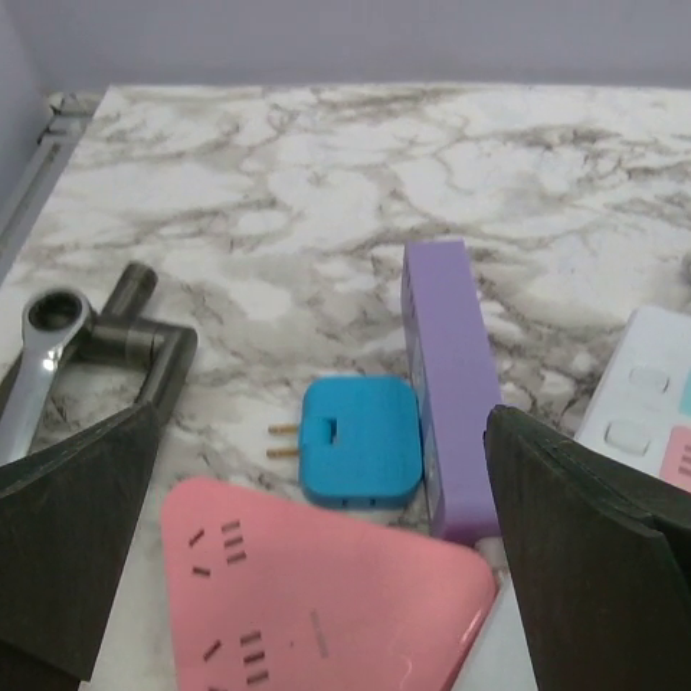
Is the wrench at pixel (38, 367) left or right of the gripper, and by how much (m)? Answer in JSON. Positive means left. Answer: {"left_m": 0.141}
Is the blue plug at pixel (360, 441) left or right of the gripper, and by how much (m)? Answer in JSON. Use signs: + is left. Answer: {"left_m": -0.013}
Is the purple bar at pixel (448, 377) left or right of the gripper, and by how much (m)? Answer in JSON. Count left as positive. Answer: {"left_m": -0.051}
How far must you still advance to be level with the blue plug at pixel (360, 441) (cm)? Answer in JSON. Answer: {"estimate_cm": 5.6}
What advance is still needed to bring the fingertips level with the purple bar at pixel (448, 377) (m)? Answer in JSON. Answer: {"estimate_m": 0.068}
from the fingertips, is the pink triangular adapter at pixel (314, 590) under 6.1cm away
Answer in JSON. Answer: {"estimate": false}
